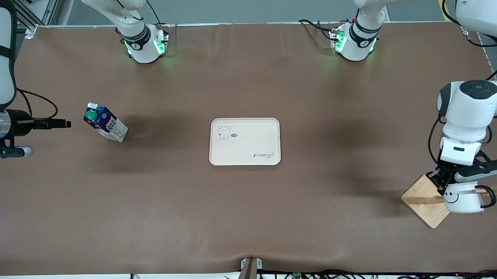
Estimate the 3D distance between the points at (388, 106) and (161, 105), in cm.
105.2
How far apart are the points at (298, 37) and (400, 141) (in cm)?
70.6
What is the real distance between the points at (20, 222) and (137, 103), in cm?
66.2
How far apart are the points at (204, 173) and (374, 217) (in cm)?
70.5
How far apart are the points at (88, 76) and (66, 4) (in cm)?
189.2
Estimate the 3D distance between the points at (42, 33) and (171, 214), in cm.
121.1
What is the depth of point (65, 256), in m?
0.977
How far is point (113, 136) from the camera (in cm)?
108.5
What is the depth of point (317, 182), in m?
1.058
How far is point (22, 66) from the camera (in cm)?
129.2
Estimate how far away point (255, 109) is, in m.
1.183
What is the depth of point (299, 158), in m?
1.094
